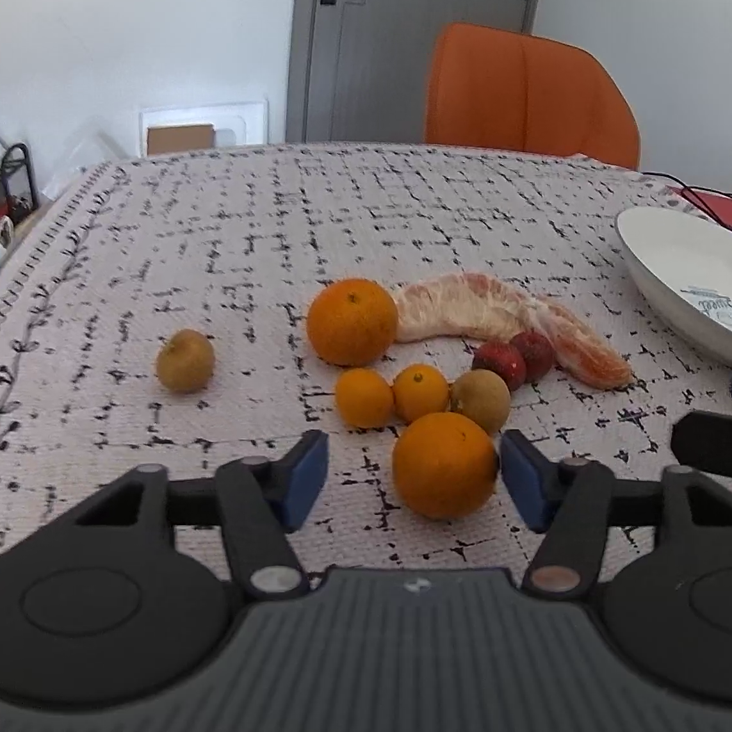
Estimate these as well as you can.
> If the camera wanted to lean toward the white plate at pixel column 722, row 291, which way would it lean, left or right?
right
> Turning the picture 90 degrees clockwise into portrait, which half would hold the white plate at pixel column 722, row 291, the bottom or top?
bottom
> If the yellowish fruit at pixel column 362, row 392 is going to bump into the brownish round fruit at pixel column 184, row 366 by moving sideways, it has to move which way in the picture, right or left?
left
